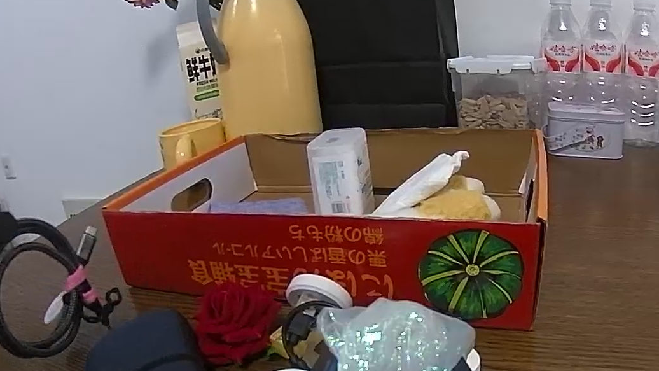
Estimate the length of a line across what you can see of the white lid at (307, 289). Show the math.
Real size ≈ 3.7 cm
Edge pixels: (286, 289), (347, 291)
Size in pixels = sqrt((347 - 286)^2 + (291 - 289)^2) = 61 px
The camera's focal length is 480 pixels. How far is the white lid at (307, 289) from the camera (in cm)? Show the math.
Distance from the camera = focal length * real size / size in pixels = 480 * 3.7 / 61 = 29.1 cm
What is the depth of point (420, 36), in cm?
61.6
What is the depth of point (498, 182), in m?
0.472
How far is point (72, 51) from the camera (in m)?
0.981
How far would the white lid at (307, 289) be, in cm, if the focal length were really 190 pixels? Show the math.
Distance from the camera = focal length * real size / size in pixels = 190 * 3.7 / 61 = 11.5 cm
